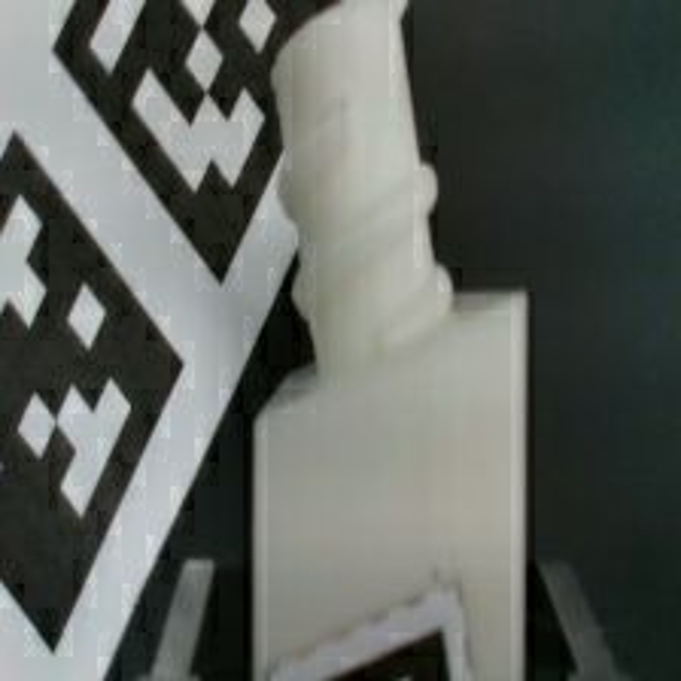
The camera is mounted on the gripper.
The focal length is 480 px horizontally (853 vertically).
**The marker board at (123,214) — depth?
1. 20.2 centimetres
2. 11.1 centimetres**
2

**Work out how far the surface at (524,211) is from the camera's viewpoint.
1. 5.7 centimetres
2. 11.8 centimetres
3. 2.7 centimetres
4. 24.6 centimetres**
2

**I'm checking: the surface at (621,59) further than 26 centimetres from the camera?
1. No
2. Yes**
1

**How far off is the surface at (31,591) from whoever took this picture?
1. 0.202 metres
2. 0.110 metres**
2

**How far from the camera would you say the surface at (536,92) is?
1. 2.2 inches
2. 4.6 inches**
2

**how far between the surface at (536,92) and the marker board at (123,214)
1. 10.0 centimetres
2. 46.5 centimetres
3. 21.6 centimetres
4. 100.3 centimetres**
1

